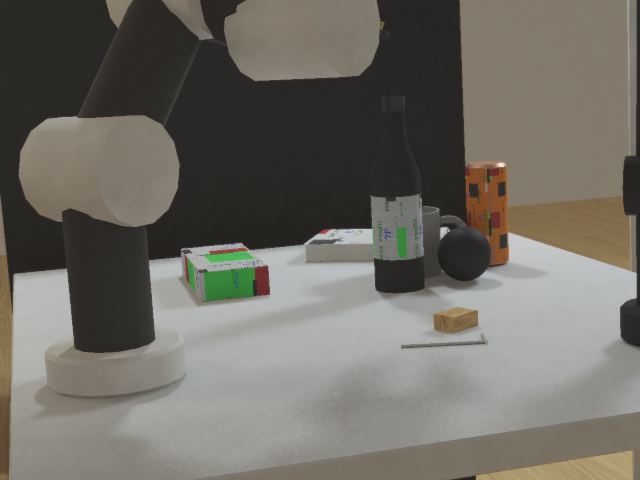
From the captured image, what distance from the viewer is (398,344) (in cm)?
107.4

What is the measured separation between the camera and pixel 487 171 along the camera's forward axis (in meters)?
1.407

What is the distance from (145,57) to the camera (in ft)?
3.207

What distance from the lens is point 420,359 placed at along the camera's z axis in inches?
40.02

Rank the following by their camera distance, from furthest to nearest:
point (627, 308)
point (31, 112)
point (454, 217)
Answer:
point (31, 112) > point (454, 217) > point (627, 308)

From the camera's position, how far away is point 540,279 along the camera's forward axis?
133.7 centimetres

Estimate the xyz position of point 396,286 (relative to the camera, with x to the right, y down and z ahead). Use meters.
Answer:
(0.091, 0.055, 1.304)

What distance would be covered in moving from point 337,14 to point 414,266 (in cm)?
43.5

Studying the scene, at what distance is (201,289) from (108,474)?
55.3 cm

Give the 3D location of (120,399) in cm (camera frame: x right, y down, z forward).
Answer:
(-17.2, 13.7, 94.5)

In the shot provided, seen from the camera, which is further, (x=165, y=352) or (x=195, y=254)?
(x=195, y=254)

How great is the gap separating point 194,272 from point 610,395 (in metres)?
0.623

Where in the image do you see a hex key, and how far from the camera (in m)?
(447, 343), 1.057 m

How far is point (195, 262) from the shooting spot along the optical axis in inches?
54.24

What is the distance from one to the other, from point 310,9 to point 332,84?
86.0 cm

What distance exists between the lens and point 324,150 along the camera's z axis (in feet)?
5.891

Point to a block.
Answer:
(455, 319)

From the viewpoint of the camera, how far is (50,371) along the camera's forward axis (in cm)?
97.0

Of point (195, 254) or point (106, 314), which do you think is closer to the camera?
point (106, 314)
